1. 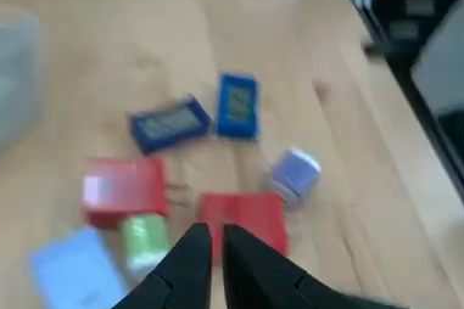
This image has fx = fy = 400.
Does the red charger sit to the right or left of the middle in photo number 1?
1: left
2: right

1

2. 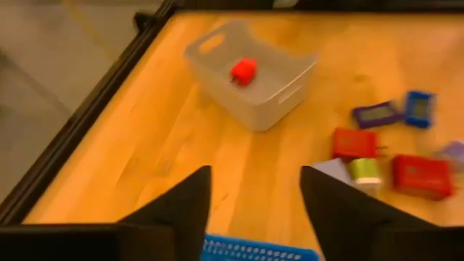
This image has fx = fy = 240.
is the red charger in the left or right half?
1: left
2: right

2

